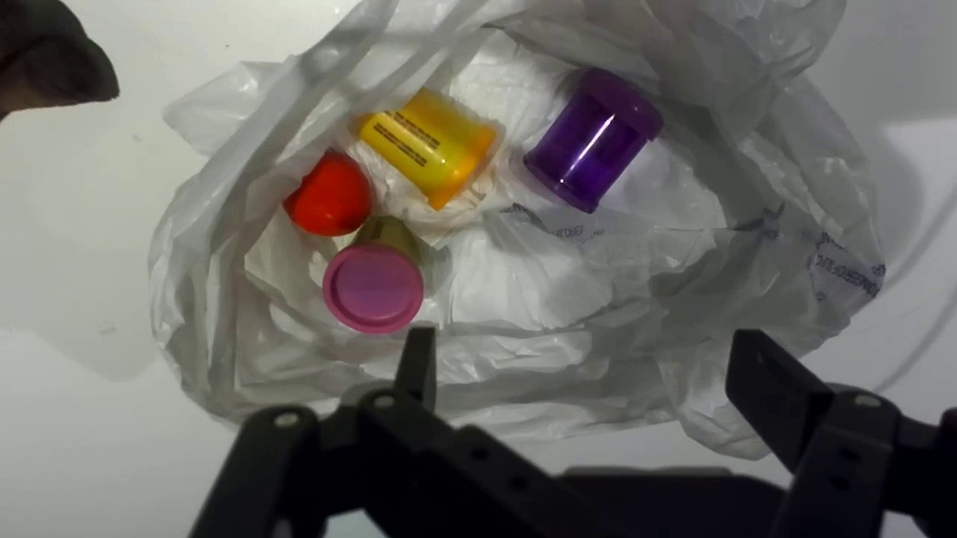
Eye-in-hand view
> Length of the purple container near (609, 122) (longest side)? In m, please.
About 0.059 m.
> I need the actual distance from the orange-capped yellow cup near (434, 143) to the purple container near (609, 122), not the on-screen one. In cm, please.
Estimated: 8.3 cm.
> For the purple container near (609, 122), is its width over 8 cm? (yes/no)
No.
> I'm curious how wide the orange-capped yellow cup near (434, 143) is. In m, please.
Close to 0.045 m.
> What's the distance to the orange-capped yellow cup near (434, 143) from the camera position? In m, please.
0.254 m, roughly.
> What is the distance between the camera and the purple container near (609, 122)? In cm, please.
The purple container near (609, 122) sits about 25.7 cm away.
